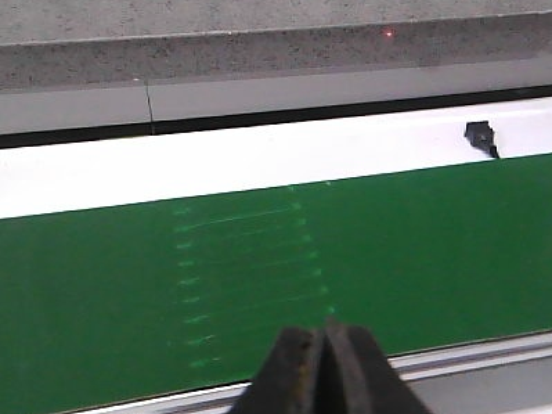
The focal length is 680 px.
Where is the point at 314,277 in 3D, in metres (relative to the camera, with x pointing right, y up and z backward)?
(0.022, -0.040, -0.386)

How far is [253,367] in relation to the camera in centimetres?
34.1

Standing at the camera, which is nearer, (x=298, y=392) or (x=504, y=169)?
(x=298, y=392)

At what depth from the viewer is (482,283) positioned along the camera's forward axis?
379mm

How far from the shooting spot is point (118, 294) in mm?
381

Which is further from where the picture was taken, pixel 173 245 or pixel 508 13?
pixel 508 13

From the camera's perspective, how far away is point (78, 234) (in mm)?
418

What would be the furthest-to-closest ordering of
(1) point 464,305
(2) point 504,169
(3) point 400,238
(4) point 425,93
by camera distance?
1. (4) point 425,93
2. (2) point 504,169
3. (3) point 400,238
4. (1) point 464,305

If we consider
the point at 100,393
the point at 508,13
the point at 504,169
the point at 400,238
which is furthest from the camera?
the point at 508,13

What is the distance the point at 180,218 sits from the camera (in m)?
0.426

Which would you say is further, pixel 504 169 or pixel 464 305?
pixel 504 169

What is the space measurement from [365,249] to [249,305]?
0.080 m

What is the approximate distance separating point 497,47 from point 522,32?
2.5cm

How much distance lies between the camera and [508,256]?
39.5 cm

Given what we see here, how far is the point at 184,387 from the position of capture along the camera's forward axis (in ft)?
1.093

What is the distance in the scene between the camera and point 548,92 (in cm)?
66.8

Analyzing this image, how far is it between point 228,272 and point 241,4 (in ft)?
0.986

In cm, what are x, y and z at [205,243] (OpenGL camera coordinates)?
(-4.2, -2.2, -40.9)

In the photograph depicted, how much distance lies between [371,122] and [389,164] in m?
0.065

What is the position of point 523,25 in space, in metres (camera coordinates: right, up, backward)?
(0.221, 0.162, -0.597)

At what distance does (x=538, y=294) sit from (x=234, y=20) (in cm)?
34.3

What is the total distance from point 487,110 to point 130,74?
333 millimetres

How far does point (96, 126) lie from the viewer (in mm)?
618
